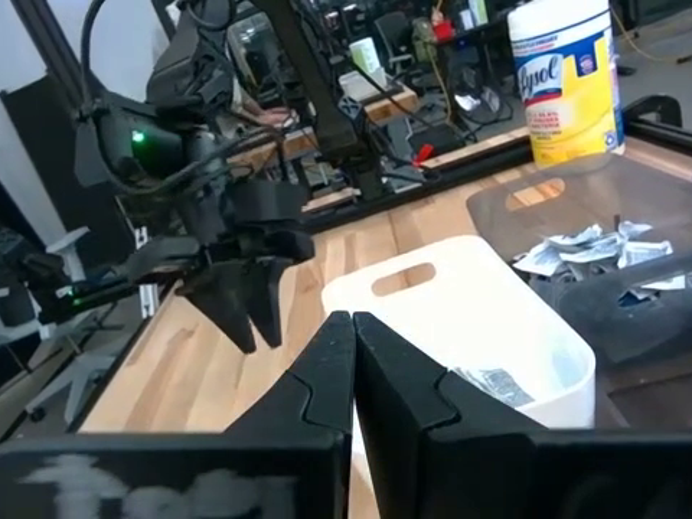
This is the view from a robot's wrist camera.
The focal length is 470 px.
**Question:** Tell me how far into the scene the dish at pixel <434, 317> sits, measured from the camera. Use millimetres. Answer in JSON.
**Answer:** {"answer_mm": 414}

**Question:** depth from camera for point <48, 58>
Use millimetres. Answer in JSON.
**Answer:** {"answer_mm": 639}

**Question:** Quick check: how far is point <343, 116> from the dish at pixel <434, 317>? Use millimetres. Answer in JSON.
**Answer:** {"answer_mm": 361}

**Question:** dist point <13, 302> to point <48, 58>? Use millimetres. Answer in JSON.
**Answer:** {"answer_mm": 1570}

